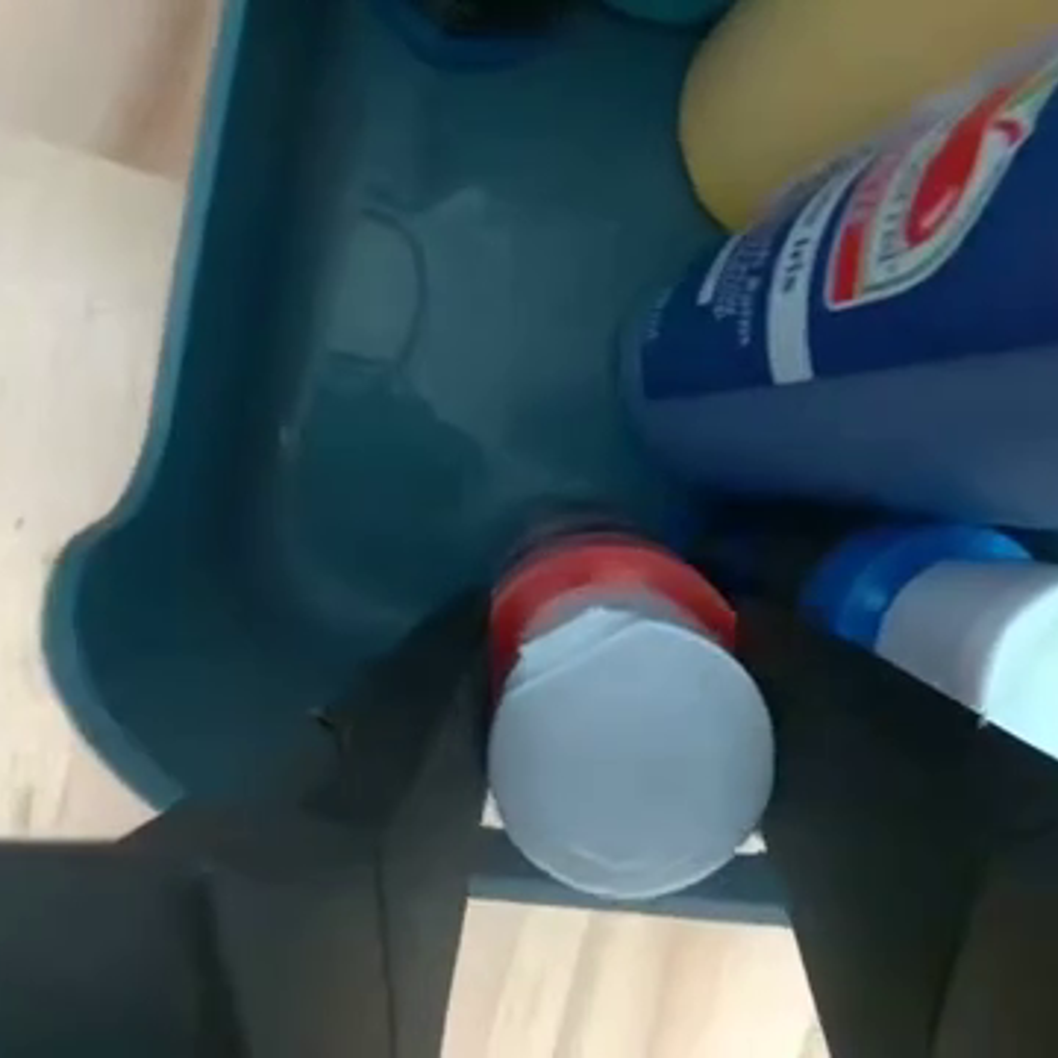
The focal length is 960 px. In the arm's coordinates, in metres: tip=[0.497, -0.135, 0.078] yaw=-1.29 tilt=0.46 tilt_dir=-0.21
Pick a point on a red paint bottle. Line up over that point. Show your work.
Red paint bottle: at (621, 721)
Going straight down, the gripper lands at: (631, 694)
Offset right in the image ≈ -0.008 m
Offset up in the image ≈ 0.001 m
Image right, in the arm's axes = (cos(yaw), sin(yaw)) = (cos(-1.29), sin(-1.29)) = (0.277, -0.961)
Image up, in the arm's axes = (-sin(yaw), cos(yaw)) = (0.961, 0.277)
Move = offset right × image right + offset up × image up = -0.008 × (0.277, -0.961) + 0.001 × (0.961, 0.277) = (-0.001, 0.008) m
Target = tip + move = (0.497, -0.135) + (-0.001, 0.008) = (0.496, -0.127) m
Length of the move = √((-0.001)² + 0.008²) = 0.008 m
Lined up already (within 0.02 m)? 0.008 < 0.02, so yes
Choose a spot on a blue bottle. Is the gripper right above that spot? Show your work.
Blue bottle: at (1018, 633)
Going straight down, the gripper lands at: (631, 694)
Offset right in the image ≈ 0.033 m
Offset up in the image ≈ 0.008 m
Image right, in the arm's axes = (cos(yaw), sin(yaw)) = (cos(-1.29), sin(-1.29)) = (0.277, -0.961)
Image up, in the arm's axes = (-sin(yaw), cos(yaw)) = (0.961, 0.277)
Move = offset right × image right + offset up × image up = 0.033 × (0.277, -0.961) + 0.008 × (0.961, 0.277) = (0.017, -0.029) m
Target = tip + move = (0.497, -0.135) + (0.017, -0.029) = (0.514, -0.164) m
Length of the move = √(0.017² + (-0.029)²) = 0.034 m
Lined up (within 0.02 m)? 0.034 ≥ 0.02, so no
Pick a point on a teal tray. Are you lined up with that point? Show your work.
Teal tray: at (239, 442)
Going straight down, the gripper lands at: (631, 694)
Offset right in the image ≈ -0.048 m
Offset up in the image ≈ 0.037 m
Image right, in the arm's axes = (cos(yaw), sin(yaw)) = (cos(-1.29), sin(-1.29)) = (0.277, -0.961)
Image up, in the arm's axes = (-sin(yaw), cos(yaw)) = (0.961, 0.277)
Move = offset right × image right + offset up × image up = -0.048 × (0.277, -0.961) + 0.037 × (0.961, 0.277) = (0.022, 0.056) m
Target = tip + move = (0.497, -0.135) + (0.022, 0.056) = (0.519, -0.079) m
Length of the move = √(0.022² + 0.056²) = 0.060 m
Lined up (within 0.02 m)? 0.060 ≥ 0.02, so no
